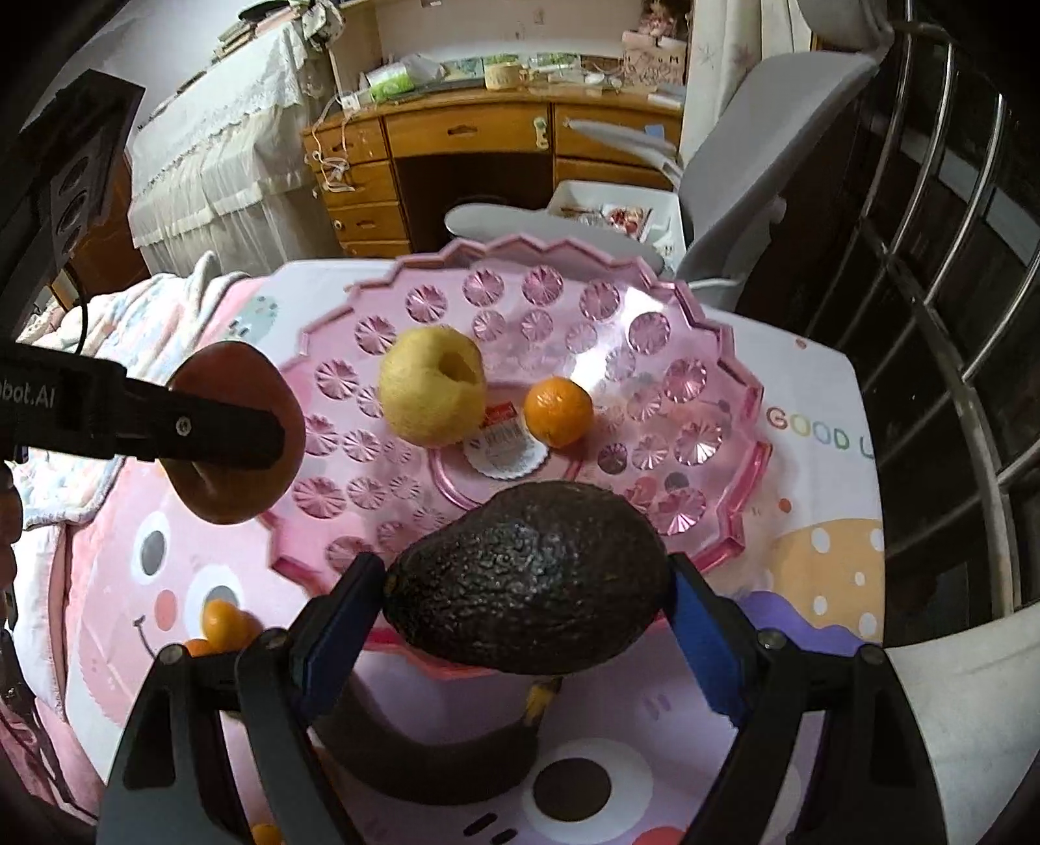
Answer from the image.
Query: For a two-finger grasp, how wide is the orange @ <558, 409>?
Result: 4.0 centimetres
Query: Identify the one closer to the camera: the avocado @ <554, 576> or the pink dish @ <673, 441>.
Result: the avocado
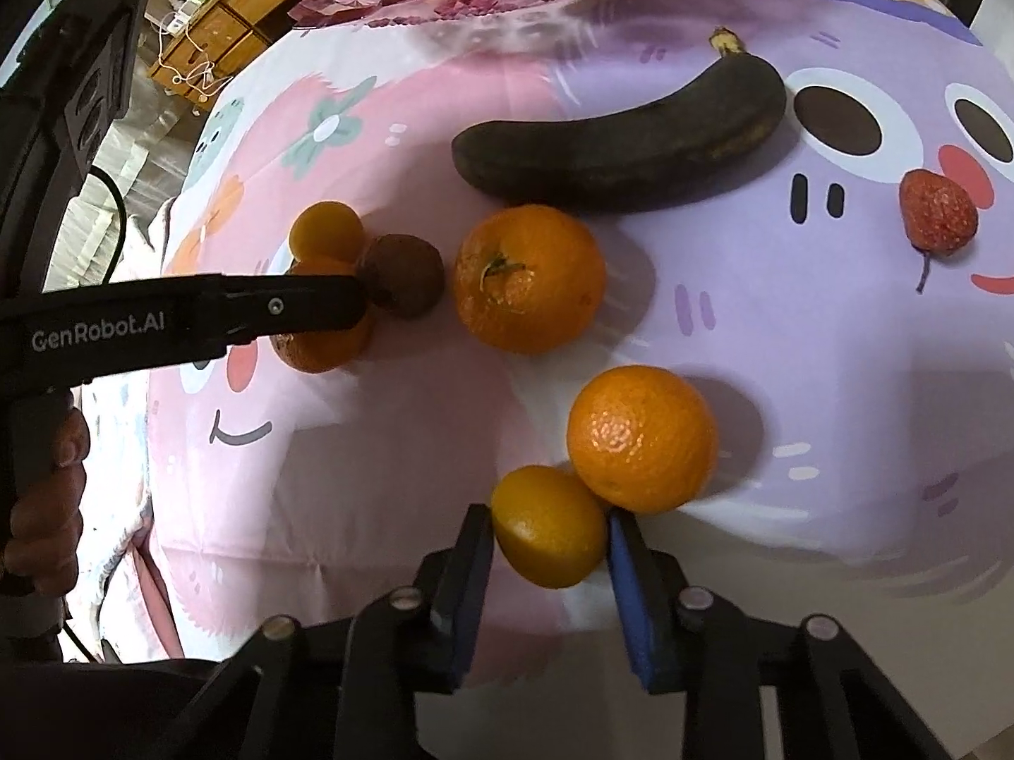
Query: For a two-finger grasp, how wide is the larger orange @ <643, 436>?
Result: 3.8 centimetres
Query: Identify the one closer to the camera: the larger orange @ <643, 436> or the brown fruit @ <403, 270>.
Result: the larger orange
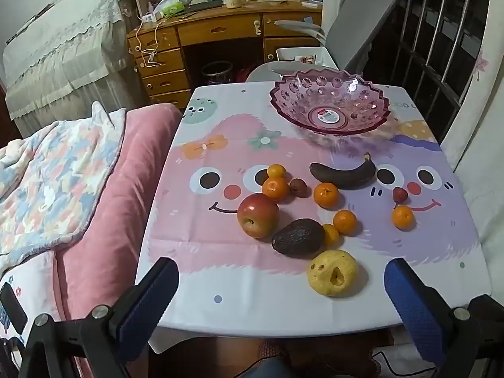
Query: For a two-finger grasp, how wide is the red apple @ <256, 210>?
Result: 6.5 centimetres
